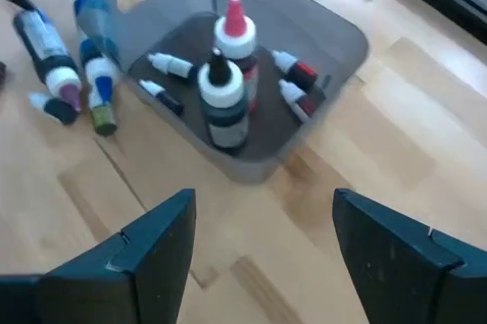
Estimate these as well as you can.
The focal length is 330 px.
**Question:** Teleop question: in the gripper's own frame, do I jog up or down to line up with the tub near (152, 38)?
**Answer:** up

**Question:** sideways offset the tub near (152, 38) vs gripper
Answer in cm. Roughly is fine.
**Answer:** left by 10cm

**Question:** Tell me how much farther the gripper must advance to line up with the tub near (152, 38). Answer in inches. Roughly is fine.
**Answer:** 10in

